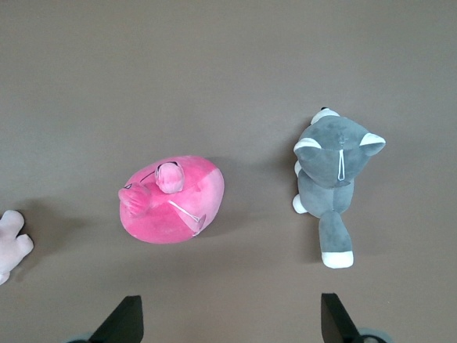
Operator: Gripper needs to go left or right to reach the pink toy located at (170, 199)?
a. right b. left
Robot: b. left
Operator: 220 millimetres forward along the gripper axis — would that still leave it short of the pink toy located at (170, 199)?
a. Yes b. No
Robot: a. Yes
Operator: How far is the pink toy located at (170, 199) displaced vertically from the end effector's aim, in the end effector frame, in mm? Roughly is fine.
Robot: Up: 9 millimetres.
